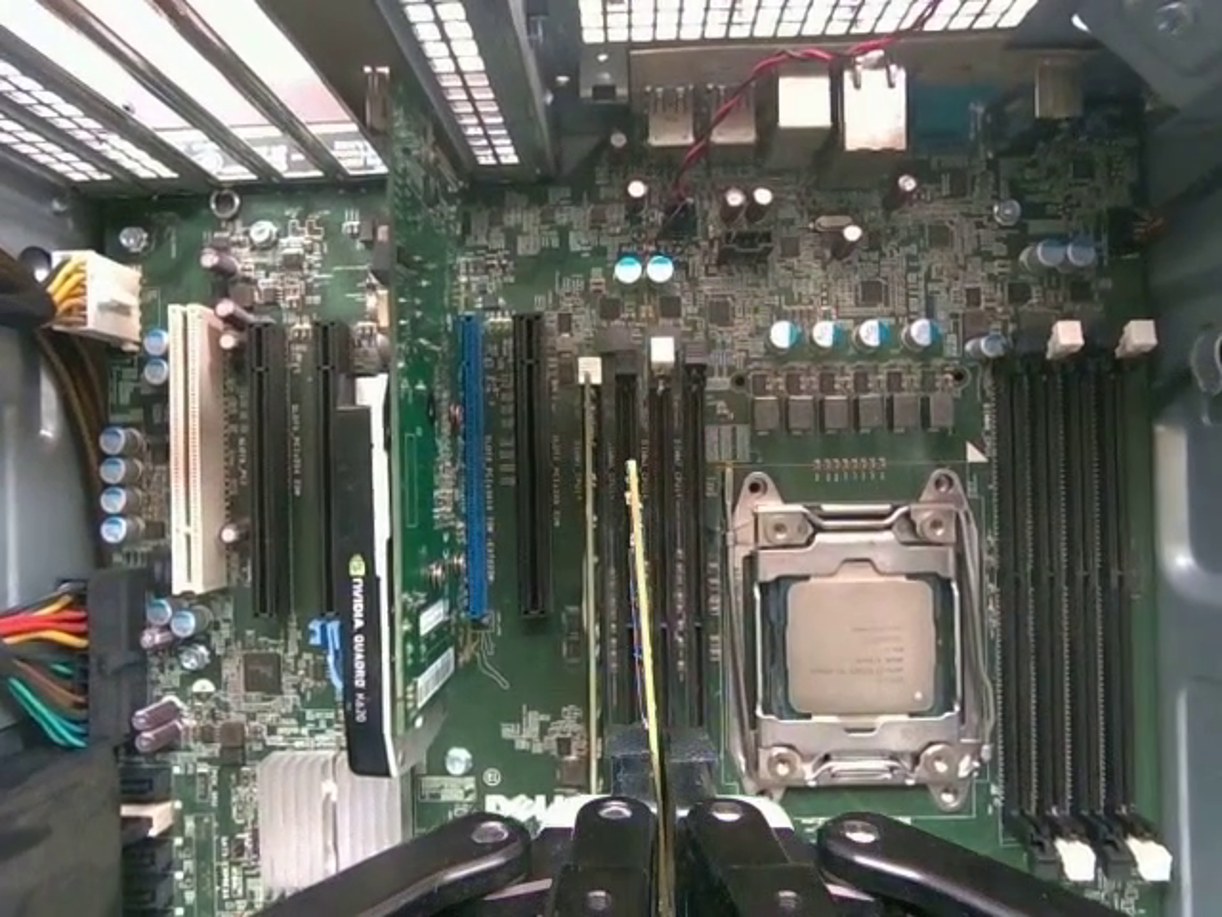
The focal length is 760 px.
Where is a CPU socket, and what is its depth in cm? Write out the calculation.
Pixel: (860, 686)
Opposite edges: (856, 506), (859, 785)
Apparent span = √((859 − 856)² + (785 − 506)²) = 279 px
Real span ≈ 8.3 cm
Distance = focal length × real span ÷ apparent span = 760 × 8.3 ÷ 279 = 22.6 cm
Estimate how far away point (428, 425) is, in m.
0.185
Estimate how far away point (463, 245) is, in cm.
23.4
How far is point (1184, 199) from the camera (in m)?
0.210
